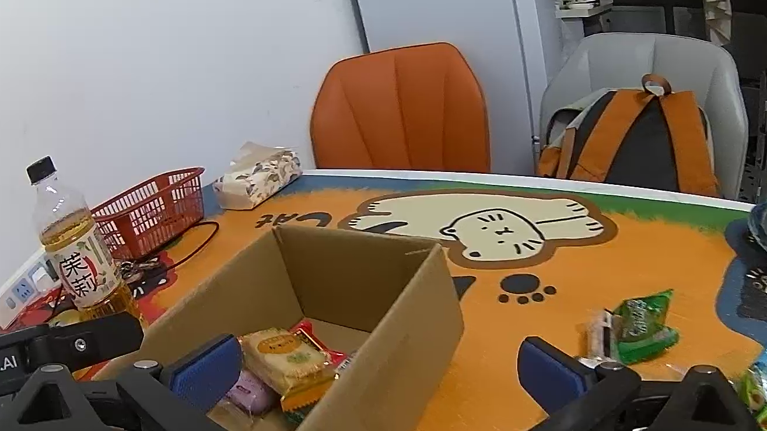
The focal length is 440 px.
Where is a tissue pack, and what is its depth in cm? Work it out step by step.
Location: (256, 175)
Endpoints: (237, 151), (270, 197)
Apparent span = √((270 - 237)² + (197 - 151)²) = 57 px
Real span ≈ 9.4 cm
Depth = focal length · real span / apparent span = 440 · 9.4 / 57 = 72.6 cm
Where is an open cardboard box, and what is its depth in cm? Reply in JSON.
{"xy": [412, 309], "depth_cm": 24.4}
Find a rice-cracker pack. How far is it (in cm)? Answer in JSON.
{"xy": [289, 356], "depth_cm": 28.3}
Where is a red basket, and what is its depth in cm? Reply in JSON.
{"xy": [154, 213], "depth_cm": 62.3}
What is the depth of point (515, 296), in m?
0.373
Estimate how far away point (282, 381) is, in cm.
26.5
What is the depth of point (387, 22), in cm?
117.8
